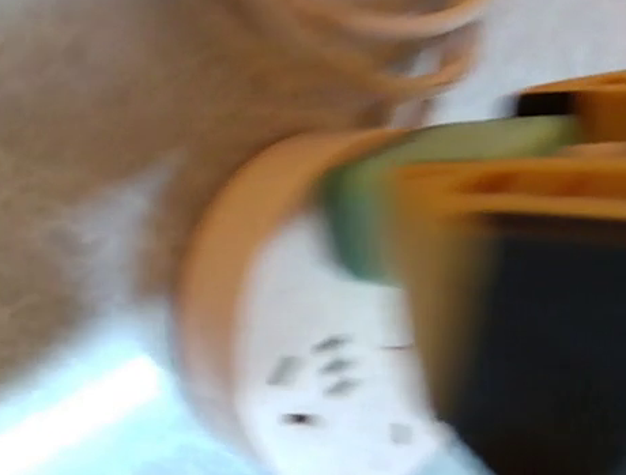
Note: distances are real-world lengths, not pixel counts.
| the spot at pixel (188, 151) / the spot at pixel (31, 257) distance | 1.8 inches |
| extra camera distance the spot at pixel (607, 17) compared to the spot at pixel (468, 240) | 9.3 inches |
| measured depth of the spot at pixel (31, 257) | 4.5 inches |
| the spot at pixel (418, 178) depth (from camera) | 3.4 inches |
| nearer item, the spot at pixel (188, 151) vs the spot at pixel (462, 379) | The spot at pixel (462, 379) |
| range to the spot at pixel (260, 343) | 4.9 inches |
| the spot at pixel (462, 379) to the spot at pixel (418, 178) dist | 1.2 inches |
